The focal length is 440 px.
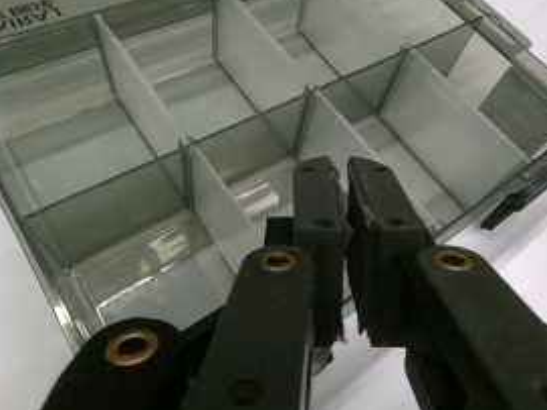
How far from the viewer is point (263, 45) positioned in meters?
0.163

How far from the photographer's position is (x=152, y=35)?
0.613 ft

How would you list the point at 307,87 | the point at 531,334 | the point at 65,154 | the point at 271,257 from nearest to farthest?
the point at 531,334 < the point at 271,257 < the point at 307,87 < the point at 65,154

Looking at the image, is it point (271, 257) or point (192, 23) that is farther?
point (192, 23)

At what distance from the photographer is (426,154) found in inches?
7.31

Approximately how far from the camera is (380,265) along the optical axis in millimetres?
81

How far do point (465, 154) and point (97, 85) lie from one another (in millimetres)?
153

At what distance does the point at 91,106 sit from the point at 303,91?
91mm

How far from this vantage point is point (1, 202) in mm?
119

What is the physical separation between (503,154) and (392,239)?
9.8 cm

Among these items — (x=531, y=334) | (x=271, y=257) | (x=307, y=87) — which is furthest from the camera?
(x=307, y=87)

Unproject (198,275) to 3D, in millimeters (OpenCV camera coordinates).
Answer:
(-26, 25, 156)

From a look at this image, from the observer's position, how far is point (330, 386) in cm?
14.4

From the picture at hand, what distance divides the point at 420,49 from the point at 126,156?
4.90 inches

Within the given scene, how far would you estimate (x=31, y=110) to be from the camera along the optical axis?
179mm

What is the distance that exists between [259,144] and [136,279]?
0.063m

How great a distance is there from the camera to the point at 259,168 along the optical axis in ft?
0.577

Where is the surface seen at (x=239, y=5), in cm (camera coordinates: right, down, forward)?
(-1.3, -7.5, 16.3)

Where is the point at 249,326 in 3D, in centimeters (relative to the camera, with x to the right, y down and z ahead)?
(-0.3, 1.7, 6.1)

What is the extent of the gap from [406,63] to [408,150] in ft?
0.135

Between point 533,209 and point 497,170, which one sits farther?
point 533,209

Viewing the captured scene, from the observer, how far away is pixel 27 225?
11.8 centimetres

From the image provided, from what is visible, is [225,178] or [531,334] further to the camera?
[225,178]
